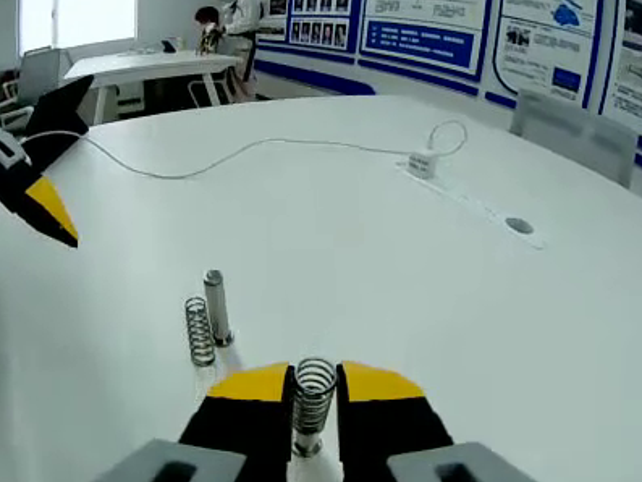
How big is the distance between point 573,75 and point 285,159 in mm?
1943

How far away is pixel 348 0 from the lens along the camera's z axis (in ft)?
8.292

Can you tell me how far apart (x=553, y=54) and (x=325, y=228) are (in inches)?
80.51

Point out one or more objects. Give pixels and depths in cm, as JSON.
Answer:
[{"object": "held spring", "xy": [314, 400], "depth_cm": 12.2}]

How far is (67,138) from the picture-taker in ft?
1.582

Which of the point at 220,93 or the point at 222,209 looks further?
the point at 220,93

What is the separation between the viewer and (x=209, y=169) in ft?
1.461

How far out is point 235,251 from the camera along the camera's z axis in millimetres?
302

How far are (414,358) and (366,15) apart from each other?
3.011 metres

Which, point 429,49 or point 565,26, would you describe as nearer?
point 565,26

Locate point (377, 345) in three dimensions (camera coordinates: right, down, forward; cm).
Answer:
(3.9, 7.4, 23.0)

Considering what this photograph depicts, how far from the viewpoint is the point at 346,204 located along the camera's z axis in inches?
15.54

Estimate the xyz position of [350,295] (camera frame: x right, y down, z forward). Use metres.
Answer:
(0.023, 0.044, 0.271)

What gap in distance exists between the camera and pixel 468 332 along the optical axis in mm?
243

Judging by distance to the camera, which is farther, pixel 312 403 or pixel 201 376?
pixel 201 376

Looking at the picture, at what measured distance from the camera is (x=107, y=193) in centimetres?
36.2

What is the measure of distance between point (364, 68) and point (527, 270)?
2.856 m

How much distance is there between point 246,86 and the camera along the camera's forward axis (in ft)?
7.984
